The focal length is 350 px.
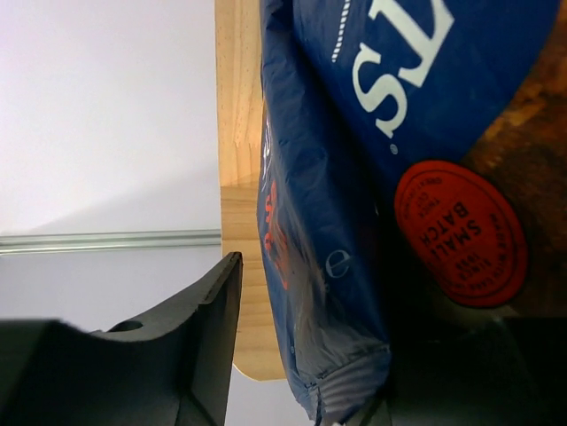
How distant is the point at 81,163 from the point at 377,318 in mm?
579

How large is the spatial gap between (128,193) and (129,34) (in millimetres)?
317

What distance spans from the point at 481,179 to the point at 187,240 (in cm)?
76.5

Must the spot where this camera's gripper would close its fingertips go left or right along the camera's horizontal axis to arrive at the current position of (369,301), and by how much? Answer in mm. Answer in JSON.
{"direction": "right", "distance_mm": 18}

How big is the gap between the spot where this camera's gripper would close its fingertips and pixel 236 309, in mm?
27

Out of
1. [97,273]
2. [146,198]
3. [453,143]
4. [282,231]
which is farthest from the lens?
[97,273]

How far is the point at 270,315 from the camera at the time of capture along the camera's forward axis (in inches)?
11.97

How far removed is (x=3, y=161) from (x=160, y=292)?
14.14 inches

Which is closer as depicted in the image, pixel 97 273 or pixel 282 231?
pixel 282 231

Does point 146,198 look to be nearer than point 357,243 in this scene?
No

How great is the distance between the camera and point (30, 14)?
1.087 ft

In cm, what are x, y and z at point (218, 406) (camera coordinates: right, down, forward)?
(-2.1, 5.7, 10.3)

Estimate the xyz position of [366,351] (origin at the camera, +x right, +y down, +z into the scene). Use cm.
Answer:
(1.6, 2.7, 6.9)

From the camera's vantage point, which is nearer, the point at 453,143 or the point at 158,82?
the point at 453,143

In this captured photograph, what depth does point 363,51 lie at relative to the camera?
0.211 ft

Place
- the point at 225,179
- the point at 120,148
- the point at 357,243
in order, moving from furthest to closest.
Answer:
the point at 120,148 > the point at 225,179 > the point at 357,243

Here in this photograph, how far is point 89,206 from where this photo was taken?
637mm

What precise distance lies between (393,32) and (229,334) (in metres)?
0.102

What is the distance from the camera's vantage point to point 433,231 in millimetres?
62

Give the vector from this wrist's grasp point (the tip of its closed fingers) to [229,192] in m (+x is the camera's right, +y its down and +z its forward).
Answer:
(-0.058, -0.045, 0.209)

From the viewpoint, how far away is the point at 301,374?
0.350ft

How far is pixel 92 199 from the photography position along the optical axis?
61.7cm

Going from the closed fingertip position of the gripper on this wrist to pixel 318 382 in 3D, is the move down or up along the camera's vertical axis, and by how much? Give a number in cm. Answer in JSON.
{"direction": "down", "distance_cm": 2.6}

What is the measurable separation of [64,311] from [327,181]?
78.0 cm

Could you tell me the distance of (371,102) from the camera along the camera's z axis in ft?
0.219

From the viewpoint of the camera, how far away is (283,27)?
100 mm

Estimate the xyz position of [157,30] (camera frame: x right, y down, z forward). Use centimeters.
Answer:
(-13.5, -19.3, 35.7)
